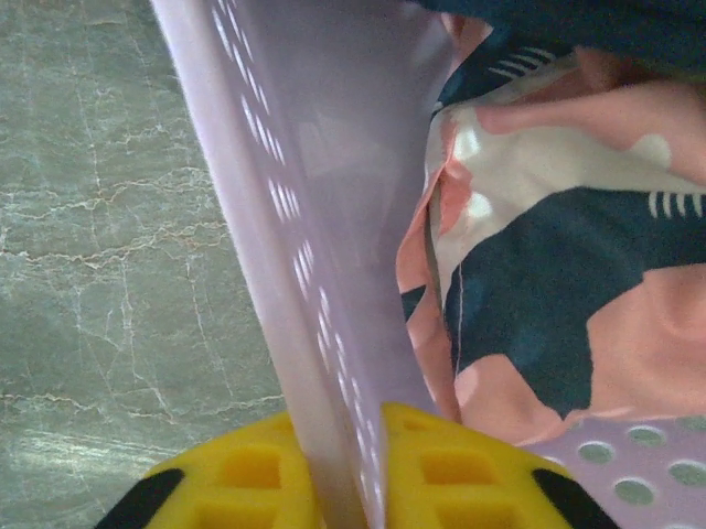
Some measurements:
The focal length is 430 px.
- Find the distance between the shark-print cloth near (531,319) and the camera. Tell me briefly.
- Close to 4 inches.
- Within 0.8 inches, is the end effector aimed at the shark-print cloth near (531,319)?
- no
